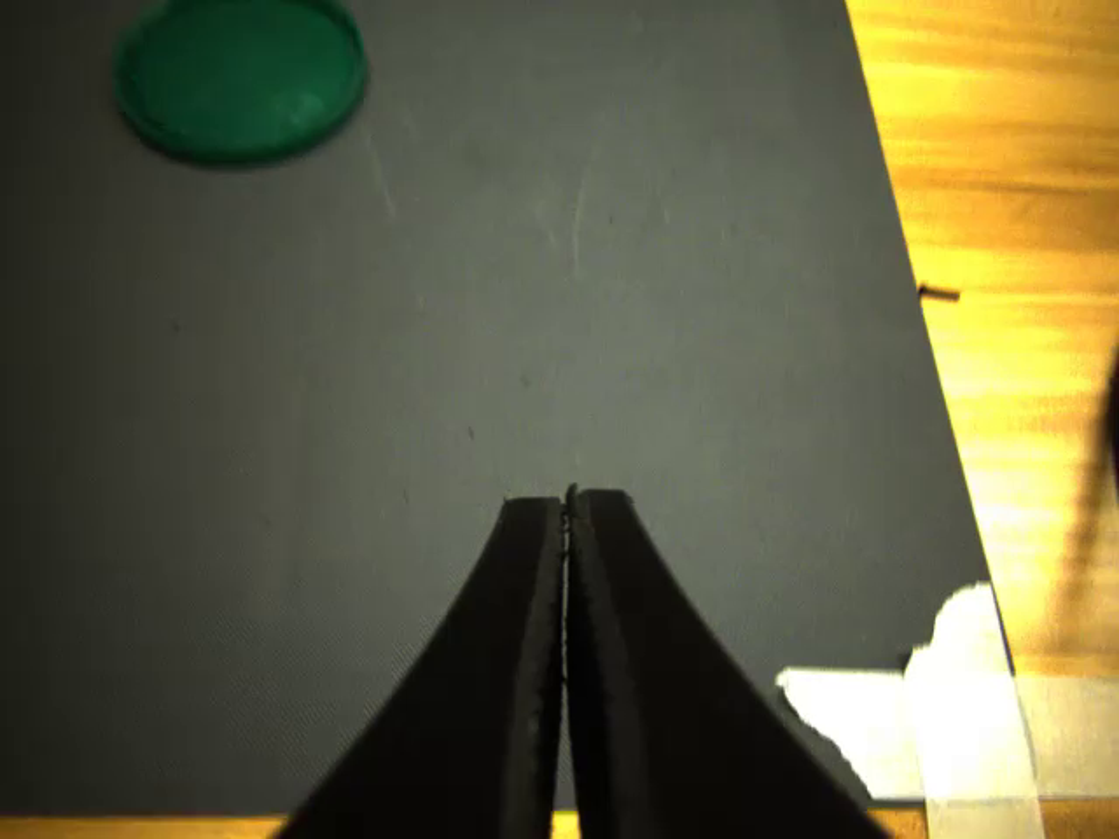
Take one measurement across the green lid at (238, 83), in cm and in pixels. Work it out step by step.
Real size ≈ 6.8 cm
Edges: (114, 83), (366, 83)
Apparent size = 366 - 114 = 252 px
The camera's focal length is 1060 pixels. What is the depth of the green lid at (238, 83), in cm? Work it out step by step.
Depth = focal length × real size / apparent size = 1060 × 6.8 / 252 = 28.6 cm
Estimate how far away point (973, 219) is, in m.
0.309
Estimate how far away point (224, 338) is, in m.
0.273
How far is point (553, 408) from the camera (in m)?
0.271
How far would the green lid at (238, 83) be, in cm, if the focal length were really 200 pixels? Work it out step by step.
Depth = focal length × real size / apparent size = 200 × 6.8 / 252 = 5.4 cm
